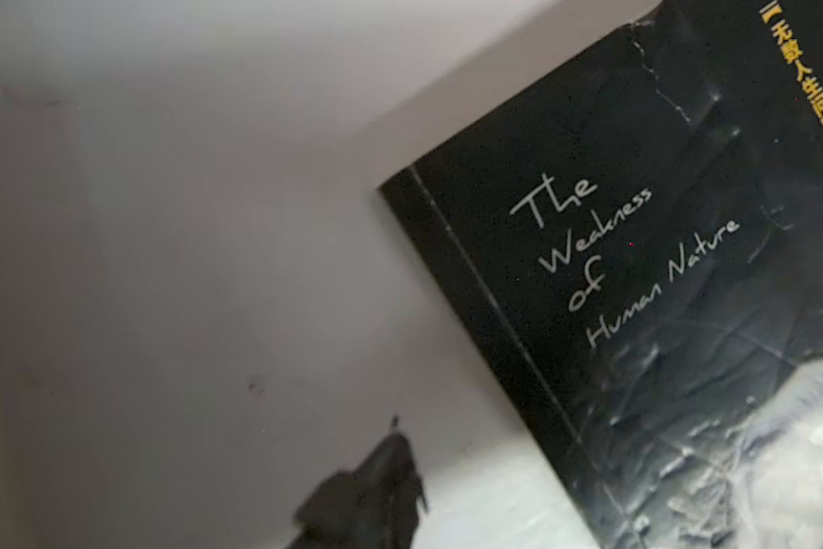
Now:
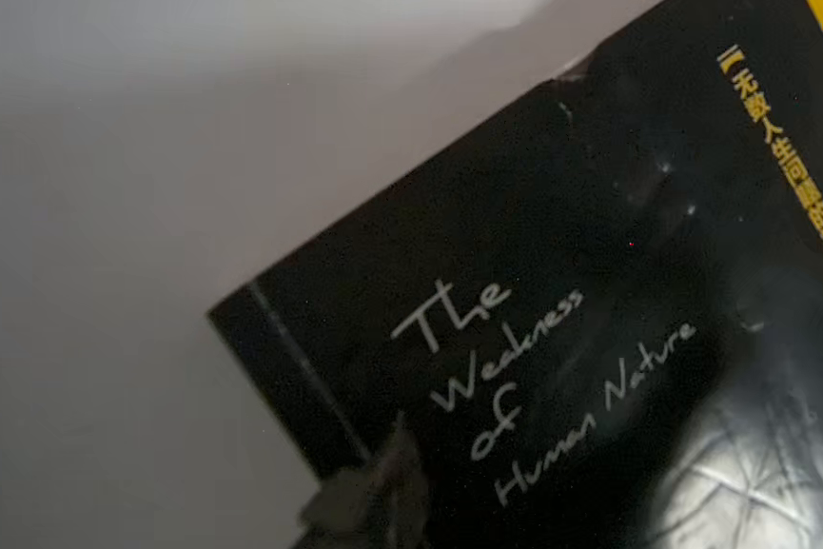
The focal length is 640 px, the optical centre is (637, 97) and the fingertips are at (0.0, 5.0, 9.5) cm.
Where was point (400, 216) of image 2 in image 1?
[514, 123]
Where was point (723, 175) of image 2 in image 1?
[762, 105]
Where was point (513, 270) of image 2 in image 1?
[598, 170]
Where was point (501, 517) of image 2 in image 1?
[592, 356]
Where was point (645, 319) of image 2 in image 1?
[700, 214]
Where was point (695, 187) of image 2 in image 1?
[739, 114]
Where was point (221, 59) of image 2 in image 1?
[373, 6]
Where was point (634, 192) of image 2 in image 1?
[691, 115]
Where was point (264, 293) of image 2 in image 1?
[419, 174]
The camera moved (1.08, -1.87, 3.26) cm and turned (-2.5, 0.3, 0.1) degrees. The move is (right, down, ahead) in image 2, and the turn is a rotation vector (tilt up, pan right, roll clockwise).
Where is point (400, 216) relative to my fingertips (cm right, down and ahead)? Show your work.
Match in image 1: (514, 123)
Lens distortion: small
Corrected for the turn = (514, 123) rotated by (2.5, -0.3, -0.1) degrees = (511, 95)
Disparity in y = 95 - 216 = -121 px
Pixels from centre = 95 - 97 = -2 px
Depth = (focal length * move down - pixels from centre * move ahead) / disparity = (640 * (-1.87) - (-2) * 3.26) / (-121) = (-1196.8 - (-6.52)) / (-121) = -1190.28 / (-121) = 9.8 cm
Right of the camera = (x - centre x) * depth / focal length = (400 - 637) * 9.8 / 640 = -3.6 cm
Down from the camera = (y - centre y) * depth / focal length = (216 - 97) * 9.8 / 640 = 1.8 cm
Offset = (right, down, depth) - fingertips = (-3.6, 1.8, 9.8) - (0.0, 5.0, 9.5) = (-3.6, -3.2, 0.3) cm
Would the fingertips close on that exact spot? no
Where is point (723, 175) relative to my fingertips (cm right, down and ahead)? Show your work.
Match in image 1: (762, 105)
Lens distortion: small
Corrected for the turn = (762, 105) rotated by (2.5, -0.3, -0.1) degrees = (759, 77)
Disparity in y = 77 - 175 = -98 px
Pixels from centre = 77 - 97 = -20 px
Depth = (focal length * move down - pixels from centre * move ahead) / disparity = (640 * (-1.87) - (-20) * 3.26) / (-98) = (-1196.8 - (-65.2)) / (-98) = -1131.6 / (-98) = 11.5 cm
Right of the camera = (x - centre x) * depth / focal length = (723 - 637) * 11.5 / 640 = 1.5 cm
Down from the camera = (y - centre y) * depth / focal length = (175 - 97) * 11.5 / 640 = 1.4 cm
Offset = (right, down, depth) - fingertips = (1.5, 1.4, 11.5) - (0.0, 5.0, 9.5) = (1.5, -3.6, 2.0) cm
Would the fingertips close on that exact spot? no
